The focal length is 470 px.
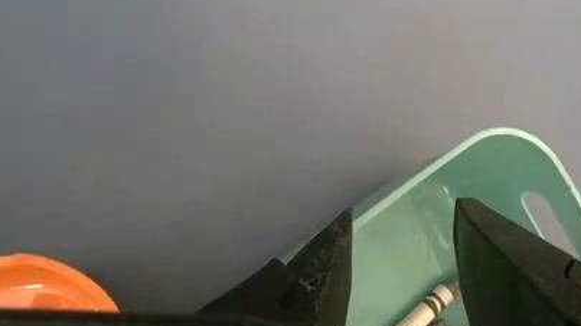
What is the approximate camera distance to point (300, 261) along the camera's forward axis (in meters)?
0.073

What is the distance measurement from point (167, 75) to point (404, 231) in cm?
11.5

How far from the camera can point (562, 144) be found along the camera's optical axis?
229mm

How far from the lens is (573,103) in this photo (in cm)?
23.3

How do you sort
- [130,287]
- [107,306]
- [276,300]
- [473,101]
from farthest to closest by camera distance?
1. [473,101]
2. [130,287]
3. [107,306]
4. [276,300]

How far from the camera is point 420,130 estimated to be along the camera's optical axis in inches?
8.21

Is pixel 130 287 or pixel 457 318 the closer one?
pixel 130 287

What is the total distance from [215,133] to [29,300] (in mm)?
81

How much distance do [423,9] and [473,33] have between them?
0.098 ft

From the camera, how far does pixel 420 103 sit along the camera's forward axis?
21.0 centimetres

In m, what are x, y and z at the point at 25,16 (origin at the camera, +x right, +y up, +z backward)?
(-0.092, 0.052, -0.173)

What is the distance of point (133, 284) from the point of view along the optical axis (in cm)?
17.4

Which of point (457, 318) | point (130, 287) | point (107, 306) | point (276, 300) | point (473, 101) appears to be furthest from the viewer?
point (473, 101)

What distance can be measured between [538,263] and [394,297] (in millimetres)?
131

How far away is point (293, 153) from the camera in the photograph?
0.193 meters

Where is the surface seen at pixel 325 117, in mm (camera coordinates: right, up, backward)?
(15, 19, -198)

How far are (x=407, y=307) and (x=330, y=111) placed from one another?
0.291 ft

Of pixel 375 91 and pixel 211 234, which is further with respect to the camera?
pixel 375 91

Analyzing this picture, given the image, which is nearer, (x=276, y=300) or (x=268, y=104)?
(x=276, y=300)

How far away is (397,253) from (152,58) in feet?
0.411

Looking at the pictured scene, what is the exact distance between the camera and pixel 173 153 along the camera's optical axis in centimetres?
18.2

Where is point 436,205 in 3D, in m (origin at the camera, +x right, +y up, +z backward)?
(0.065, -0.019, -0.202)

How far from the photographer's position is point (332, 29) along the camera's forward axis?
0.202 m
